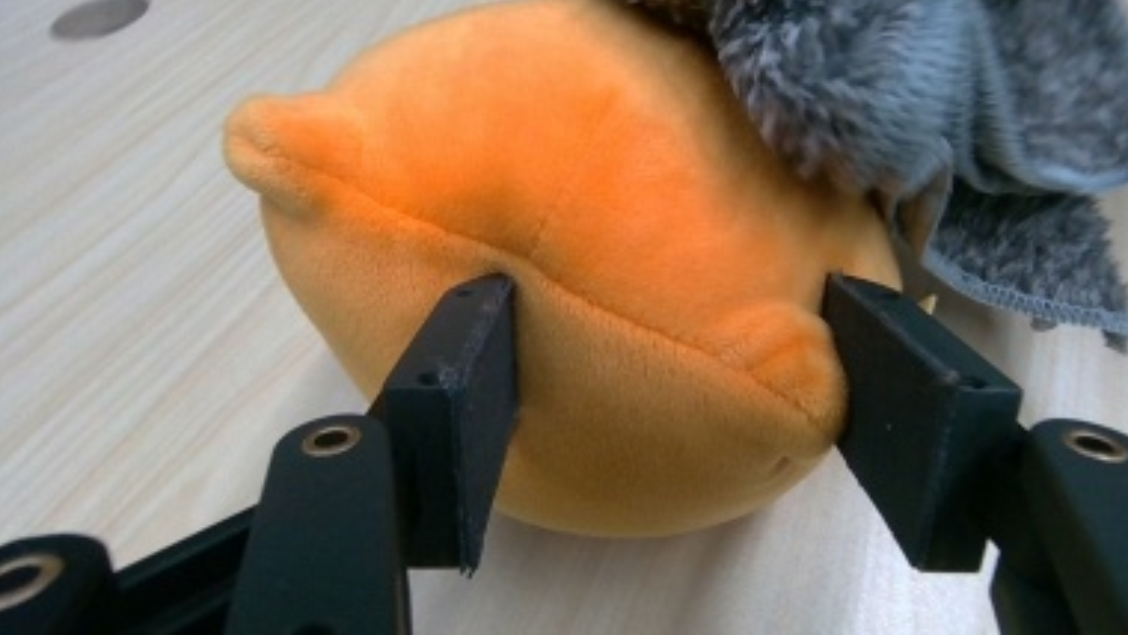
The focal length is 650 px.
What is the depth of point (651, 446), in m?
0.093
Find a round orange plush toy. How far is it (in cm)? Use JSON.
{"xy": [577, 265], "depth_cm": 9.1}
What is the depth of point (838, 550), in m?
0.156
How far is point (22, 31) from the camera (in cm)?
34.4
